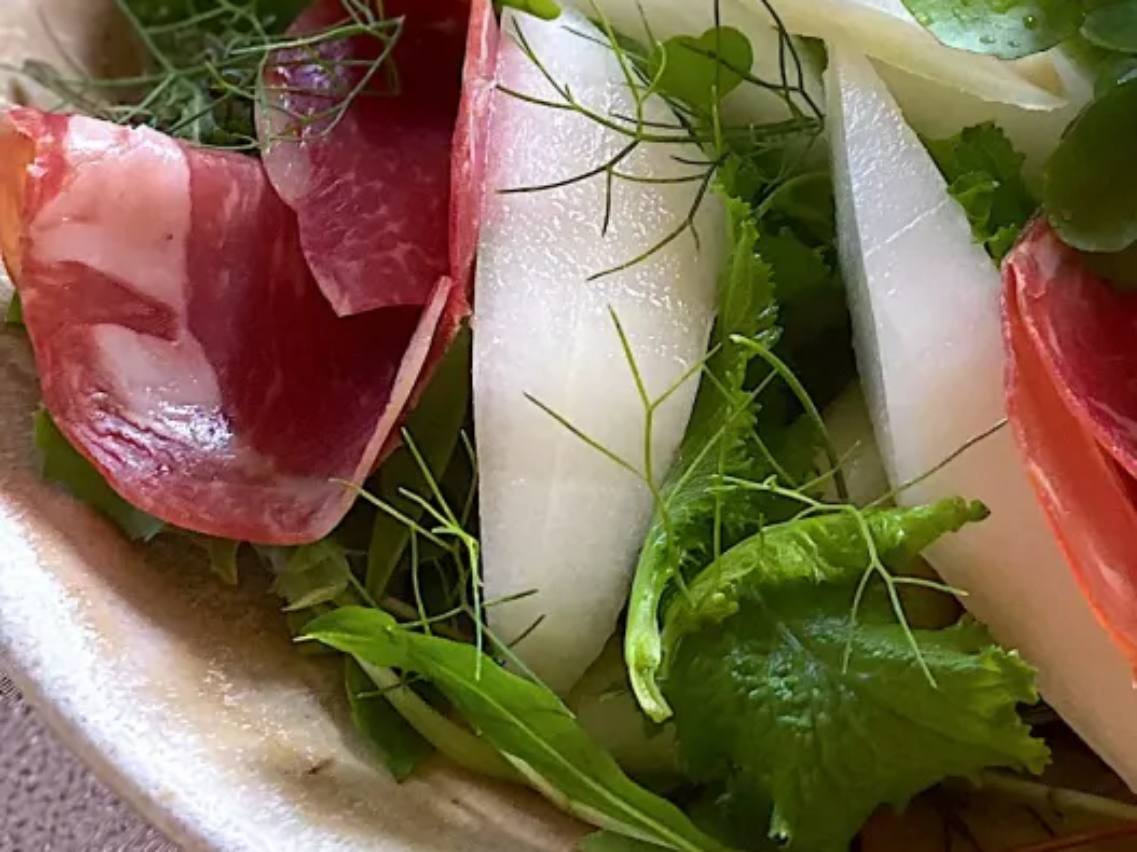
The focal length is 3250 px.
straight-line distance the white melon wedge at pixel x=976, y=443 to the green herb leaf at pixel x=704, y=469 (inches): 1.3
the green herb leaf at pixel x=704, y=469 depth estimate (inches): 14.5
